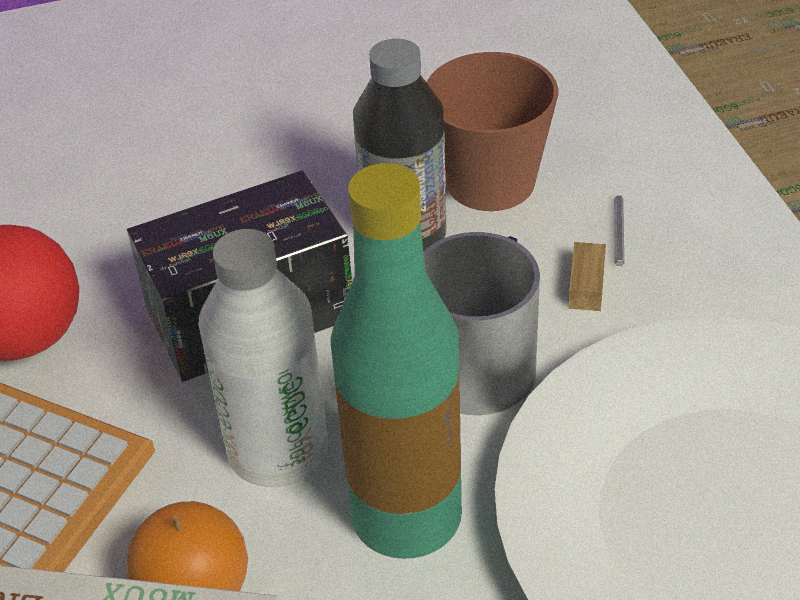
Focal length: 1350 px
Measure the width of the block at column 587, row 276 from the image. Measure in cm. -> 1.9 centimetres.
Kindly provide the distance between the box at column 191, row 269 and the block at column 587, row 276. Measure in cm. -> 24.1 centimetres.
